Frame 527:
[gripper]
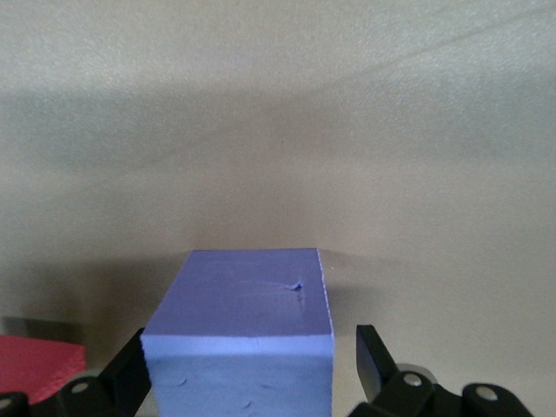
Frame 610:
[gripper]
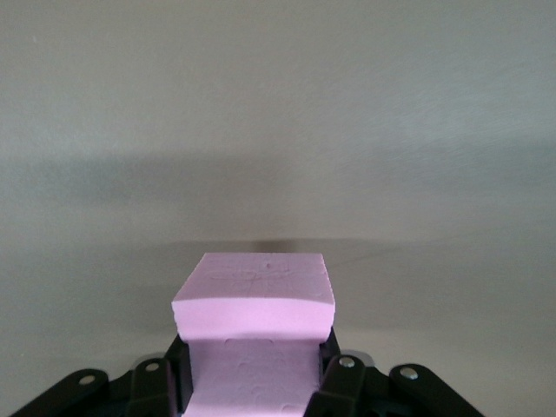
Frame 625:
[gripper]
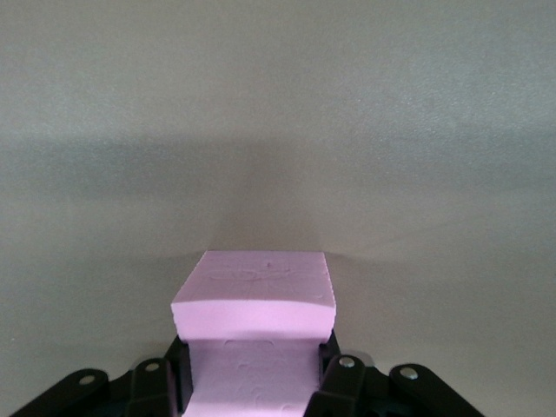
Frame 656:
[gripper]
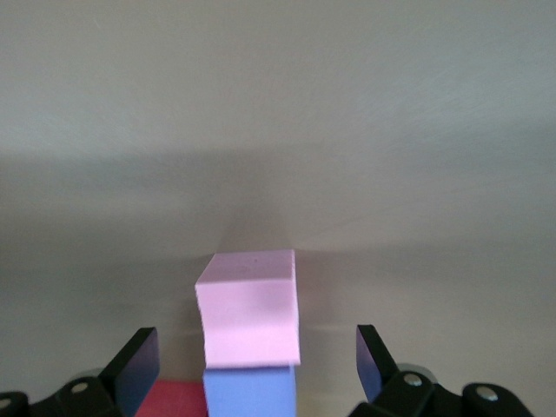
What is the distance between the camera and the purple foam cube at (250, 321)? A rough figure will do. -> Around 22 cm
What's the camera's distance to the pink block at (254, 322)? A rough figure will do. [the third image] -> Around 13 cm
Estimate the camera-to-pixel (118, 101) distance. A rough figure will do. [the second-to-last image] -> Around 17 cm
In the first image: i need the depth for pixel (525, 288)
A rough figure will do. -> Around 16 cm
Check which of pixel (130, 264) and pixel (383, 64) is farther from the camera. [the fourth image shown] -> Pixel (130, 264)
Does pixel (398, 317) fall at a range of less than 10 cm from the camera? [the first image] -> No
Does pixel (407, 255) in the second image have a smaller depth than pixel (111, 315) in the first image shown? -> No
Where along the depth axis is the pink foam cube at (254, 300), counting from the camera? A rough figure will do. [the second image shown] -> Around 13 cm
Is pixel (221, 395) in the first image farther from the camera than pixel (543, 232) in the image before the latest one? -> No
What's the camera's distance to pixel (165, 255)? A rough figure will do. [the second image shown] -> Around 23 cm
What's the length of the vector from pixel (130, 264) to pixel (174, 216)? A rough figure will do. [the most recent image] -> Around 6 cm
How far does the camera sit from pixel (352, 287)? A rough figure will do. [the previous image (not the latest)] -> Around 18 cm
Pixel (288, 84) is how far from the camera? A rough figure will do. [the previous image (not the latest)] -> Around 16 cm
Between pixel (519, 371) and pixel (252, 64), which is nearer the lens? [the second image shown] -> Pixel (252, 64)
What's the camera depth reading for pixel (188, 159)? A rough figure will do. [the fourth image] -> Around 26 cm
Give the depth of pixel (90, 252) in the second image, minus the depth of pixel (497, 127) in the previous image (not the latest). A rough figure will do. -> 7 cm
